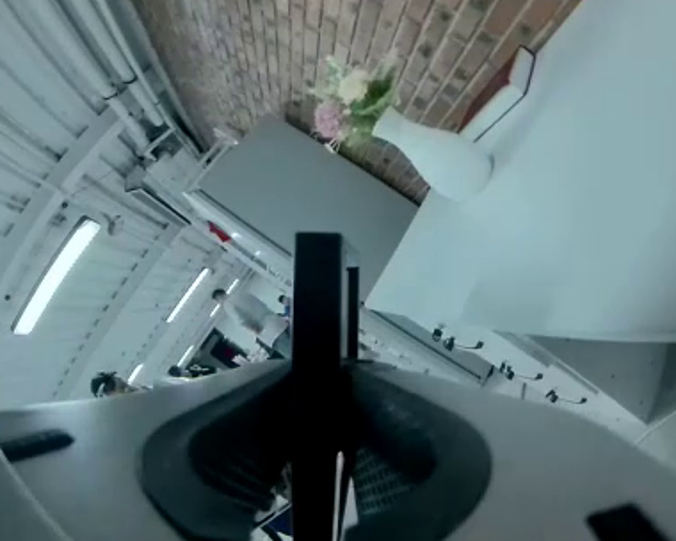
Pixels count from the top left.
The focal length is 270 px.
- Checking: how far is pixel (255, 280) from my camera right now in centimetres? Return JSON.
- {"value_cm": 420.8}
- Which one is deeper in the image, pixel (168, 157) or pixel (362, 264)? Return JSON.
- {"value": "pixel (168, 157)"}
- Work out whether pixel (233, 299) or pixel (404, 296) is the more distant one. Return JSON.
- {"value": "pixel (233, 299)"}
- How far does pixel (233, 299) sit from pixel (168, 157) in centimetres? Return JSON.
- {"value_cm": 176.6}
- What is the true 3D distance from pixel (237, 59) to pixel (347, 169) in centimetres? Return JSON.
- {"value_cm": 72.2}
- How far back from the lens is pixel (237, 59) in centimetres? Return JSON.
- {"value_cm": 90.7}
